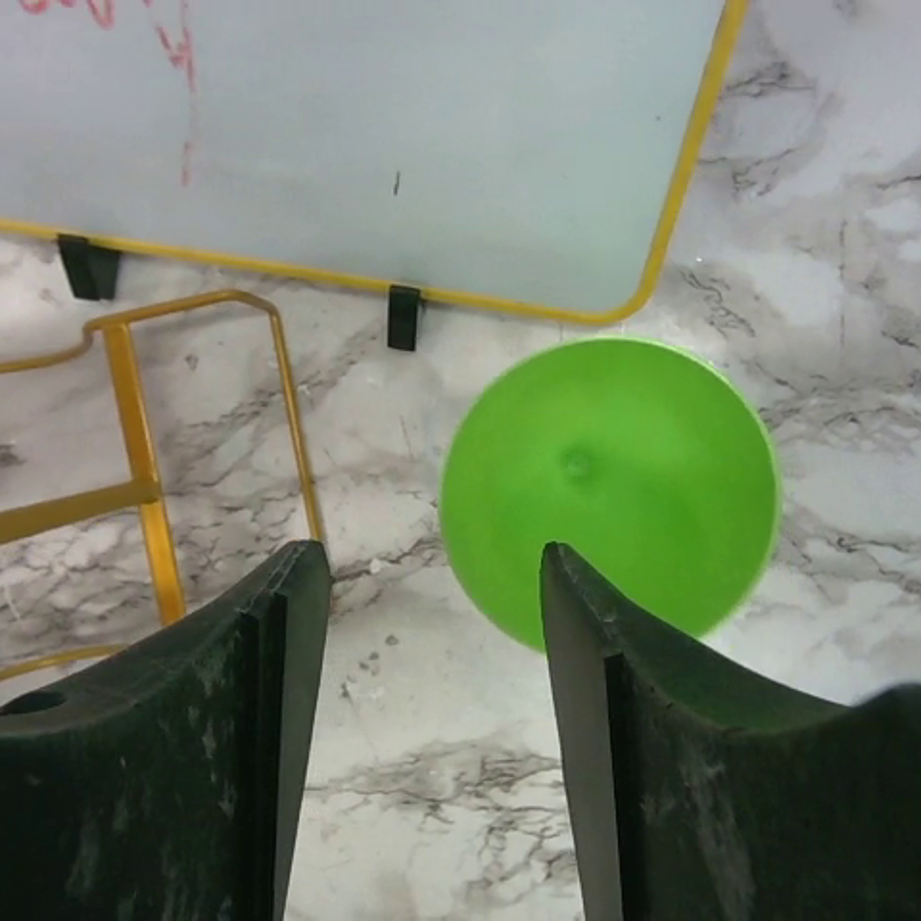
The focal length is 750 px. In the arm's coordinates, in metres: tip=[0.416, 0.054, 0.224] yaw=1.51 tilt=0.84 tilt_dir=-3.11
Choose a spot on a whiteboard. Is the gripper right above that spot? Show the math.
Whiteboard: at (476, 152)
Where the gripper would land: (453, 539)
Offset right in the picture ~ 0.001 m
Offset up in the picture ~ 0.126 m
Picture right, in the arm's axes = (cos(yaw), sin(yaw)) = (cos(1.51), sin(1.51)) = (0.061, 0.998)
Picture up, in the arm's axes = (-sin(yaw), cos(yaw)) = (-0.998, 0.061)
Move = offset right * picture right + offset up * picture up = 0.001 * (0.061, 0.998) + 0.126 * (-0.998, 0.061) = (-0.126, 0.009) m
New position = tip + move = (0.416, 0.054) + (-0.126, 0.009) = (0.290, 0.063) m
Length of the move = sqrt((-0.126)**2 + 0.009**2) = 0.126 m
Lined up (within 0.02 m)? 0.126 >= 0.02, so no
